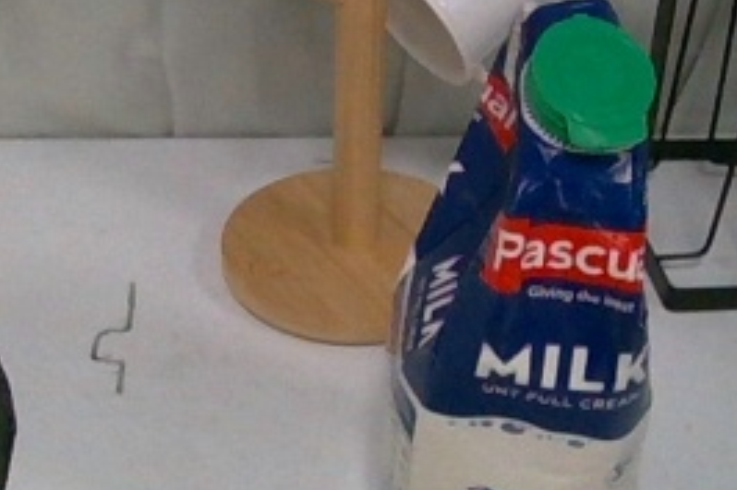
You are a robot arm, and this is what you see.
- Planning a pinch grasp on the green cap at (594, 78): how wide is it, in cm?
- 2.9 cm wide.
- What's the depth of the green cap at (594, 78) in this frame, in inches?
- It's roughly 10.1 in from the lens.
